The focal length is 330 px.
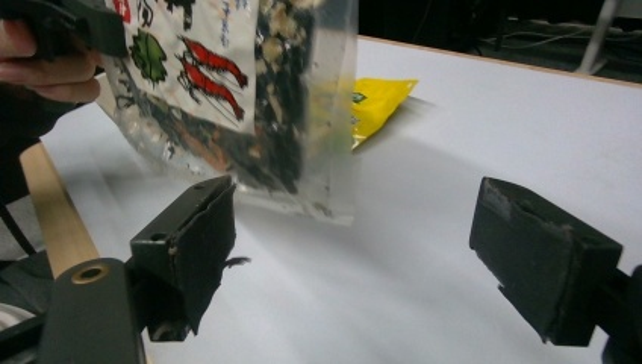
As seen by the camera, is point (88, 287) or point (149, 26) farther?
point (149, 26)

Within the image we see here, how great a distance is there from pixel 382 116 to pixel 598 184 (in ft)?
0.649

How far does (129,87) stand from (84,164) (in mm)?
317

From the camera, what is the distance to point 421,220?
26.9cm

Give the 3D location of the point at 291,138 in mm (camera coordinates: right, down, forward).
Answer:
(-13, -19, 144)

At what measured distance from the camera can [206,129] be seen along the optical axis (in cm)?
16.7

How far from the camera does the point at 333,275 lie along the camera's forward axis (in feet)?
0.809

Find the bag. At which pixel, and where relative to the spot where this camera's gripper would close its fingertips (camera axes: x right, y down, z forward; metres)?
[243,91], offset (-0.042, -0.045, 0.029)

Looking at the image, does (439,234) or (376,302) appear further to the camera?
(439,234)

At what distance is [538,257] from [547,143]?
0.294 m

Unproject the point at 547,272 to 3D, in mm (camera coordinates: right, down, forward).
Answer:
(47, 19, 68)

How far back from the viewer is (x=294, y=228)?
288mm

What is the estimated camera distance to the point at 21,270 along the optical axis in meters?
0.363

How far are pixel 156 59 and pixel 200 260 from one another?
0.424 feet

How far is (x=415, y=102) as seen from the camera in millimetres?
398

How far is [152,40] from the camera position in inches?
6.12

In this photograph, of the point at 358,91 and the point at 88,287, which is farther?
the point at 358,91

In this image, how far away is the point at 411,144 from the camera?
13.40 inches
